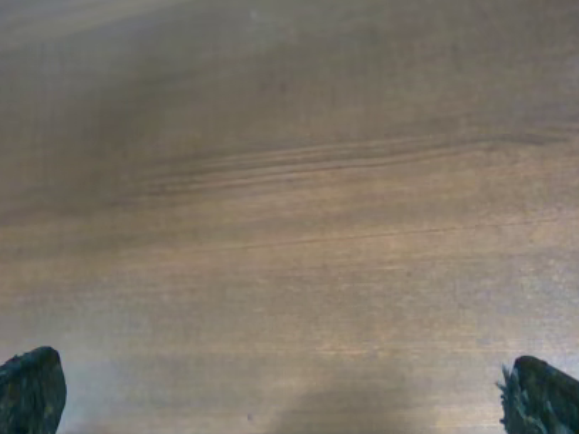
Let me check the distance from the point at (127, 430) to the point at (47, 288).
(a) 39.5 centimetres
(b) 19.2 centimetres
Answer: b
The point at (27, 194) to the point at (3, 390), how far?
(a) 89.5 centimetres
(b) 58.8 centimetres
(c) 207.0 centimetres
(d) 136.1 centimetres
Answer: b
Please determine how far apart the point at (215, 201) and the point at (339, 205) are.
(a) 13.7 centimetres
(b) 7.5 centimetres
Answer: a
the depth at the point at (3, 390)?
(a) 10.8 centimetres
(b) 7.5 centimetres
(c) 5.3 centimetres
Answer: b
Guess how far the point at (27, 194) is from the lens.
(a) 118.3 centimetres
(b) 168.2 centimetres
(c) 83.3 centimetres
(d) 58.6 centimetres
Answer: d
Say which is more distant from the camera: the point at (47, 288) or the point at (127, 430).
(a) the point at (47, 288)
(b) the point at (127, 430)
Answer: a
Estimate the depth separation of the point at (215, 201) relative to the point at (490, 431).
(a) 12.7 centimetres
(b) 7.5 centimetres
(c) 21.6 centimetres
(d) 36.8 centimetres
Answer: a
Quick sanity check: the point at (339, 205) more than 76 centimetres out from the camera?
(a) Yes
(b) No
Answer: b
